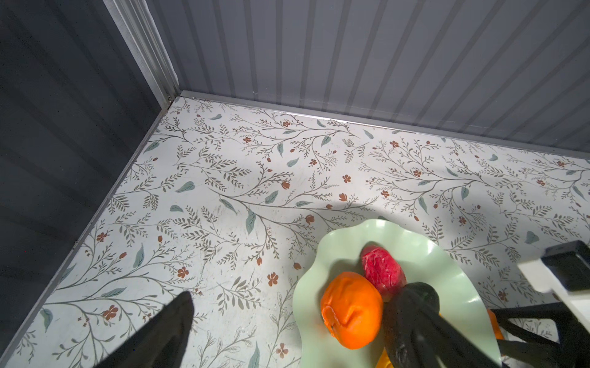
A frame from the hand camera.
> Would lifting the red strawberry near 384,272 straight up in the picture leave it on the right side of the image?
yes
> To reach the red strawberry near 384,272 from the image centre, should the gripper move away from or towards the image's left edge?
away from
